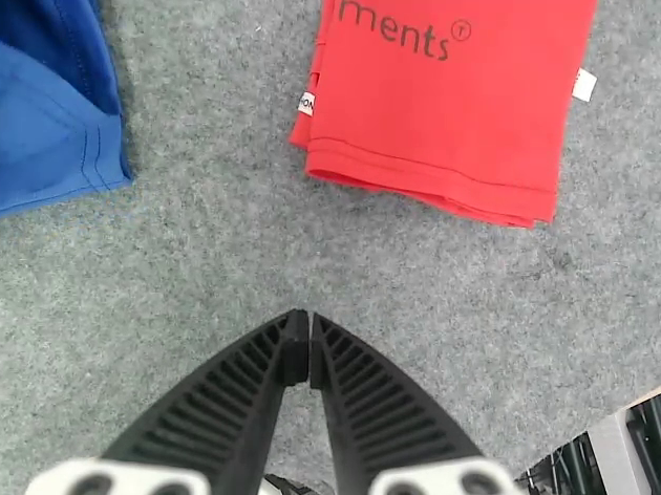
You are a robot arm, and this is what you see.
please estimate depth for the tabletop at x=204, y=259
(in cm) approx. 26.1 cm
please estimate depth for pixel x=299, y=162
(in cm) approx. 26.8 cm
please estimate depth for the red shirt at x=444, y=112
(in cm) approx. 25.6 cm
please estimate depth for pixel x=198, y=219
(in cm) approx. 26.0 cm
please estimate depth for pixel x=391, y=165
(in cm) approx. 24.3 cm
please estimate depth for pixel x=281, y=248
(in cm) approx. 26.7 cm
